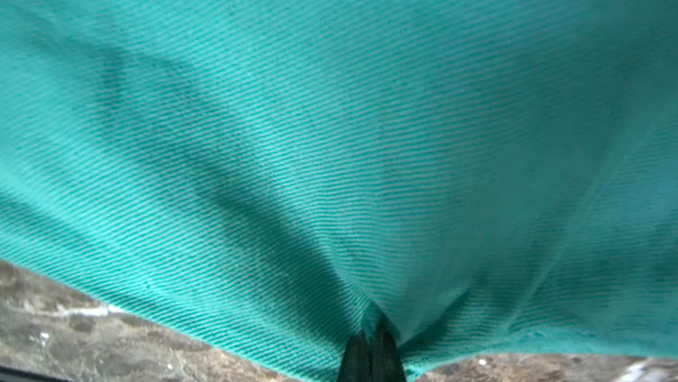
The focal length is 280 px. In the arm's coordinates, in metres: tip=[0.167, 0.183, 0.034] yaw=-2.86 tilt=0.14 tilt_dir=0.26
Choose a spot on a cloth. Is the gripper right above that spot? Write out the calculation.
Cloth: pixel (361, 123)
Where the gripper would land: (368, 341)
Offset right in the picture ≈ -0.003 m
Offset up in the picture ≈ 0.068 m
Picture right, in the arm's axes = (cos(yaw), sin(yaw)) = (cos(-2.86), sin(-2.86)) = (-0.961, -0.278)
Picture up, in the arm's axes = (-sin(yaw), cos(yaw)) = (0.278, -0.961)
Move = offset right × picture right + offset up × picture up = -0.003 × (-0.961, -0.278) + 0.068 × (0.278, -0.961) = (0.022, -0.065) m
Target = tip + move = (0.167, 0.183) + (0.022, -0.065) = (0.189, 0.118) m
Length of the move = √(0.022² + (-0.065)²) = 0.069 m
Lined up (within 0.02 m)? 0.069 ≥ 0.02, so no
